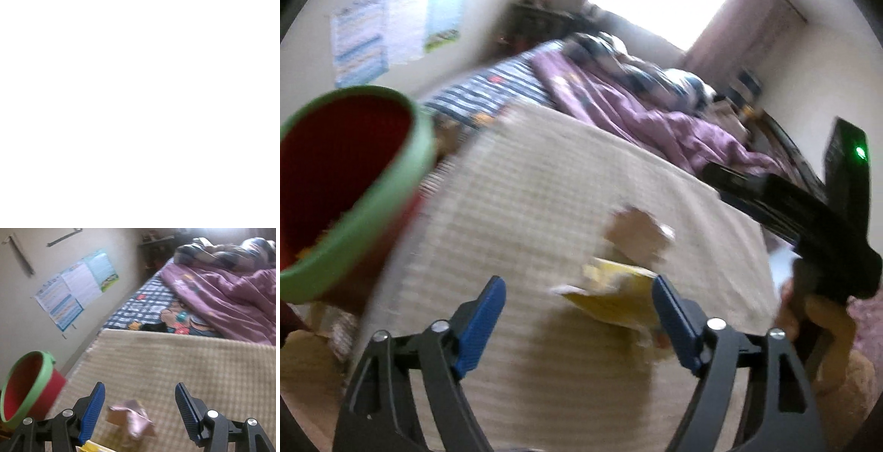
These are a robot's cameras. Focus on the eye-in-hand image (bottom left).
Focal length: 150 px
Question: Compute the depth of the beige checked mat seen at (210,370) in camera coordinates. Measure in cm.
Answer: 20 cm

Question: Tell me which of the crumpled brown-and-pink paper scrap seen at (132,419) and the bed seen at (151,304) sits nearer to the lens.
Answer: the crumpled brown-and-pink paper scrap

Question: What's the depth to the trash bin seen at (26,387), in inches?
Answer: 15 in

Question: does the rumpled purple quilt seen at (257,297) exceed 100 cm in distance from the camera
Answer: nope

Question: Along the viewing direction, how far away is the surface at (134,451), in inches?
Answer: 6 in

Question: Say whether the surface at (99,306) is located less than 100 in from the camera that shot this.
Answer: yep

